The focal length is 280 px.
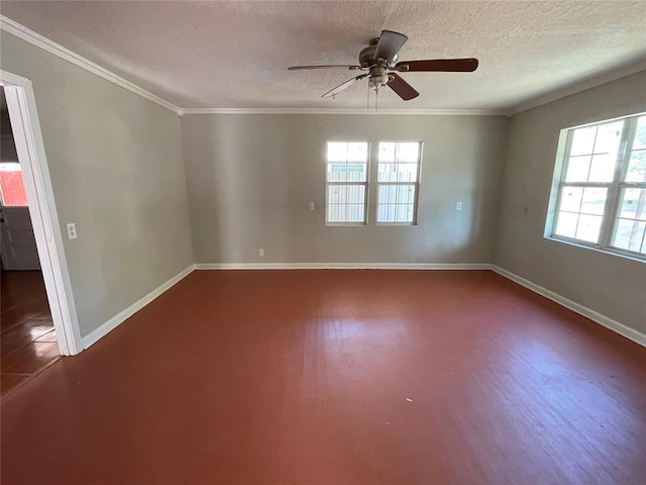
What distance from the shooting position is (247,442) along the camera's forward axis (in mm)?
1624

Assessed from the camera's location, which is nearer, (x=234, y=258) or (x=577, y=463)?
(x=577, y=463)

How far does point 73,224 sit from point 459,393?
3424 millimetres

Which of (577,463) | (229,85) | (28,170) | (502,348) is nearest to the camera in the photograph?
(577,463)

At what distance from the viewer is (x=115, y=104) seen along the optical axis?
9.59 feet

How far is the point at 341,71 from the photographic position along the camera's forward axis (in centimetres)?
276

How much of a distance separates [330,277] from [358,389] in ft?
8.24

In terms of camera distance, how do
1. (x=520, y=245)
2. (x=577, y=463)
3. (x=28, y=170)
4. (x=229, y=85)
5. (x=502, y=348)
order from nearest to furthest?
(x=577, y=463) < (x=28, y=170) < (x=502, y=348) < (x=229, y=85) < (x=520, y=245)

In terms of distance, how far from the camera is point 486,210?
15.7 feet

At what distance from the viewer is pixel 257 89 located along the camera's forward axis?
335 centimetres

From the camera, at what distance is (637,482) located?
1408 millimetres

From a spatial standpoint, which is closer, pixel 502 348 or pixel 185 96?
pixel 502 348

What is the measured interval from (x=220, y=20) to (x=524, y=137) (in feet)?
14.3

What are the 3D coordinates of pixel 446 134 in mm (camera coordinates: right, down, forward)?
(2029, -1764, 4547)

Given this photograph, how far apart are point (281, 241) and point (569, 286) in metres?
4.07

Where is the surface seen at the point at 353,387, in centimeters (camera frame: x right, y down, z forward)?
(23, 109, 208)

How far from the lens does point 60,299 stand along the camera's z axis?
7.54 feet

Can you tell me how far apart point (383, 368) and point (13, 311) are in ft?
13.6

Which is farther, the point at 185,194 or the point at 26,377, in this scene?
the point at 185,194

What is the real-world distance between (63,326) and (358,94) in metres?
3.93

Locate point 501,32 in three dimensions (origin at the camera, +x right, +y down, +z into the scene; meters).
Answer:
(1.31, -1.54, 2.04)

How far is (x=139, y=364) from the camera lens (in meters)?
2.33

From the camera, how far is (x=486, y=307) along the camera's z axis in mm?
3441
